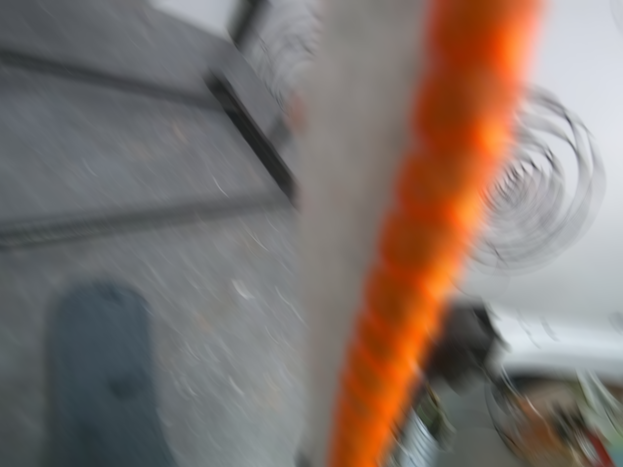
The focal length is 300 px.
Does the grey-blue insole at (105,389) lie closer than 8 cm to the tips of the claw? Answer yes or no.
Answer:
No
